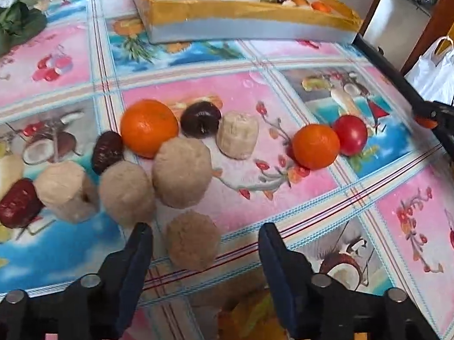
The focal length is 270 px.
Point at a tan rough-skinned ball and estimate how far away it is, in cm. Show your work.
Location: (181, 173)
Endpoints: (152, 173), (211, 173)
Size in pixels = 211 − 152 = 59 px
Real size ≈ 2.9 cm
Depth = focal length × real size ÷ size in pixels = 270 × 2.9 ÷ 59 = 13.3 cm
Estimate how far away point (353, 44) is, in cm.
32.1
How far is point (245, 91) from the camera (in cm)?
21.3
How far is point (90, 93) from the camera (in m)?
0.19
